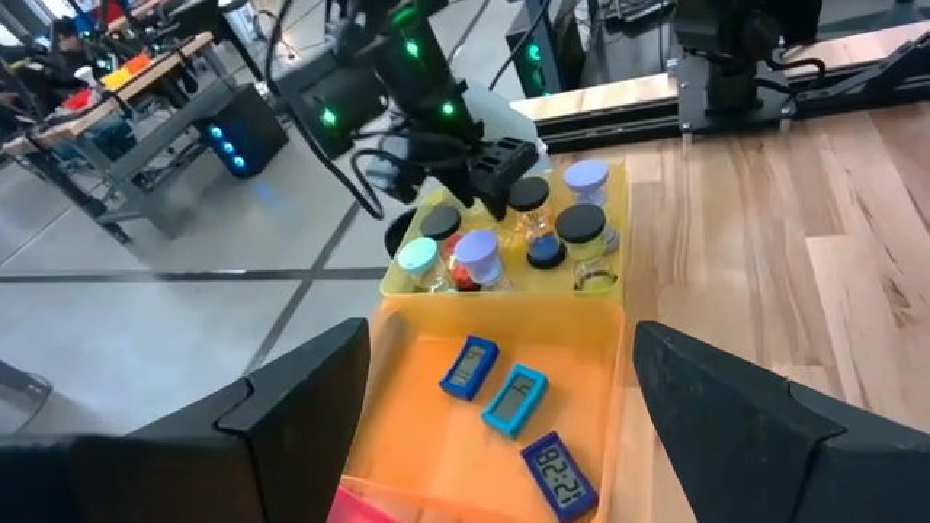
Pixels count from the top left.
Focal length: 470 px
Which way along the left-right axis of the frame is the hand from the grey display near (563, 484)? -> left
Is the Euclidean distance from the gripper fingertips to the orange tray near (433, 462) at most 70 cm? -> yes
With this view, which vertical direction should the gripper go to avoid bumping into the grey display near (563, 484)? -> up
